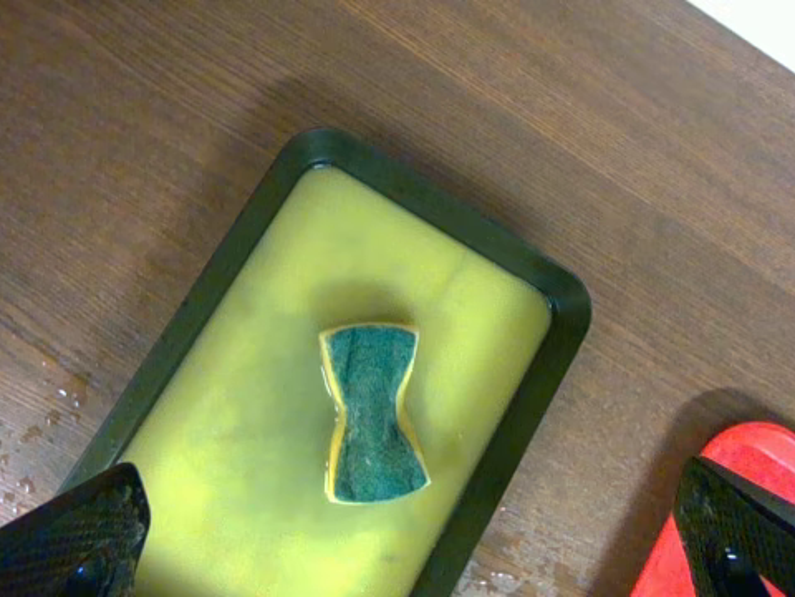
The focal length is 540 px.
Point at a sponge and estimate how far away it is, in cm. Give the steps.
Pixel: (375, 473)
Endpoints: (370, 323), (378, 501)
Size in pixels = sqrt((378 - 370)^2 + (501 - 323)^2) = 178 px
Real size ≈ 9.1 cm
Distance = focal length * real size / size in pixels = 540 * 9.1 / 178 = 27.6 cm
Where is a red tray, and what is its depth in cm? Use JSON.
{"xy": [757, 448], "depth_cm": 34.1}
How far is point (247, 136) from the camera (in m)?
0.319
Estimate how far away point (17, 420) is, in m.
0.281
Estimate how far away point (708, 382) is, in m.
0.347
